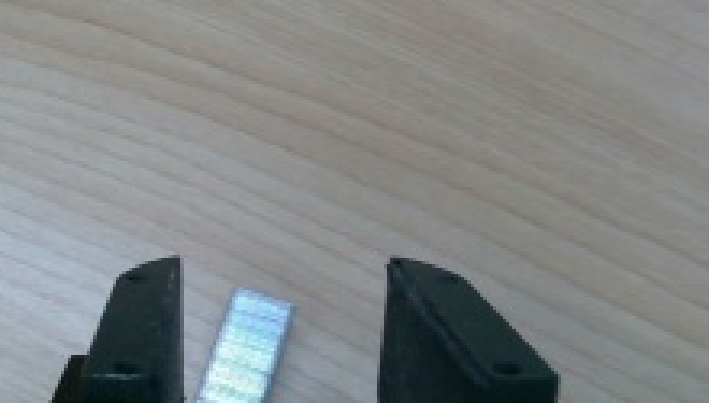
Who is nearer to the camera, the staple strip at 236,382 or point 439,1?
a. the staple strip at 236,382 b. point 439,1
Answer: a. the staple strip at 236,382
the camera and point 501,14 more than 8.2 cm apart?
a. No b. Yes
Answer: b. Yes
